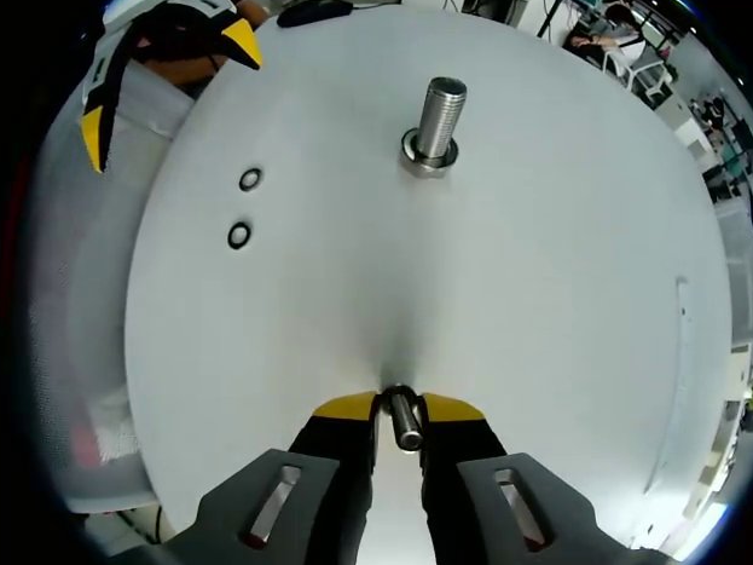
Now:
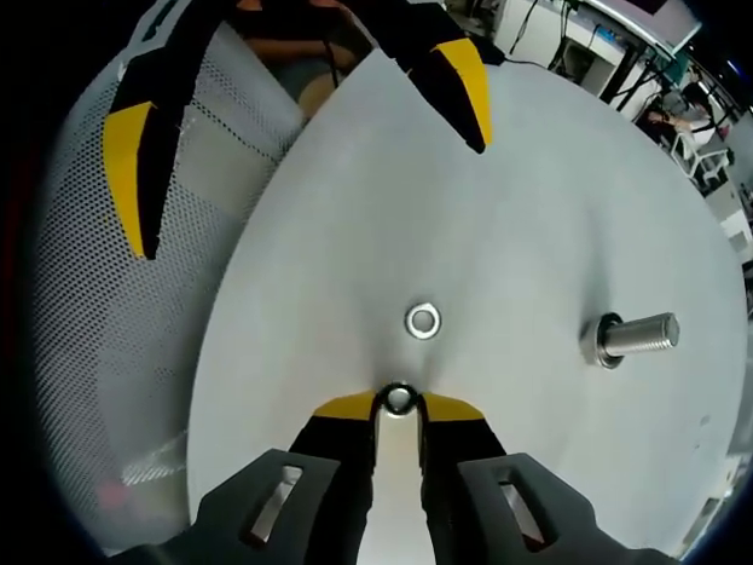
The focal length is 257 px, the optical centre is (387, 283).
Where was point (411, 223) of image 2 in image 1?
[248, 130]
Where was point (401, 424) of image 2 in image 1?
[239, 255]
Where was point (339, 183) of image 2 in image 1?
[208, 128]
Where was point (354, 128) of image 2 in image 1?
[222, 95]
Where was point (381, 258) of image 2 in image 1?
[227, 156]
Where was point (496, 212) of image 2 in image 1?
[310, 102]
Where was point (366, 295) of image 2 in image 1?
[217, 180]
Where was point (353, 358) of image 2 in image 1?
[209, 220]
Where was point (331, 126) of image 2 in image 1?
[208, 99]
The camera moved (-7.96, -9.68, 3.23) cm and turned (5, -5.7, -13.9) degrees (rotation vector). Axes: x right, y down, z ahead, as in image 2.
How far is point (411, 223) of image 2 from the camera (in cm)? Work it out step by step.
In image 1: (248, 130)
Lens distortion: too large to triangulate
Estimated depth ≈ 14.8 cm
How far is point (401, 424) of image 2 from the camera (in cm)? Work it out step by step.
In image 1: (239, 255)
Lens distortion: too large to triangulate
Estimated depth ≈ 11.8 cm
